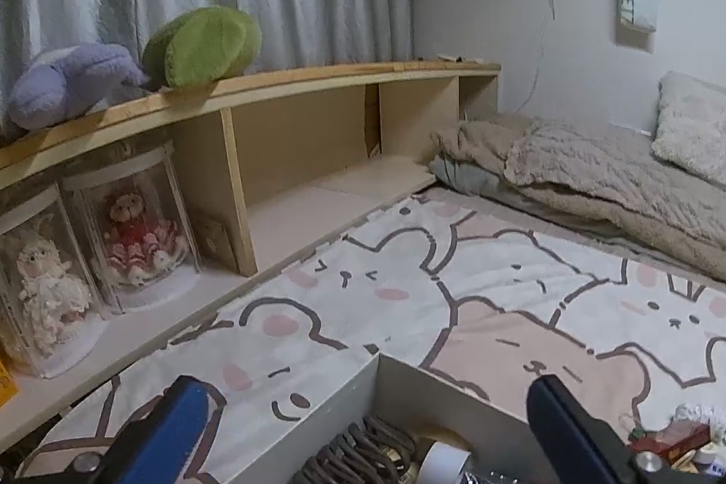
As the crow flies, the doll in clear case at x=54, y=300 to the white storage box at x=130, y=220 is 17.6 cm.
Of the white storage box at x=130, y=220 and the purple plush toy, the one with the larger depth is the white storage box.
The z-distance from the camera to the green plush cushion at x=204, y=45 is 35.7 cm.
